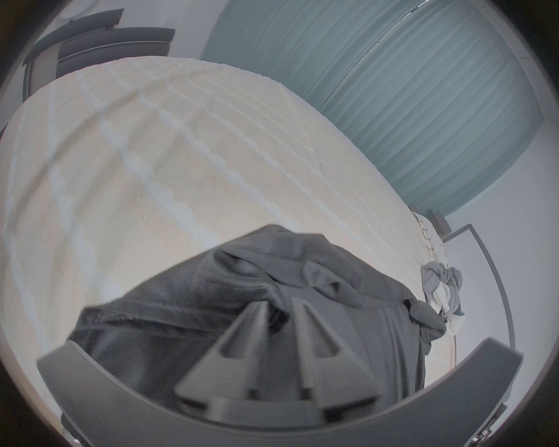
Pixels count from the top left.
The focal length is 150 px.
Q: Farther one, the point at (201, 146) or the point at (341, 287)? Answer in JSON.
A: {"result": "point at (201, 146)"}
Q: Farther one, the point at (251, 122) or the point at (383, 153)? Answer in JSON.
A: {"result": "point at (383, 153)"}
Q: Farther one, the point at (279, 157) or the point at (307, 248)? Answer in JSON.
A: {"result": "point at (279, 157)"}
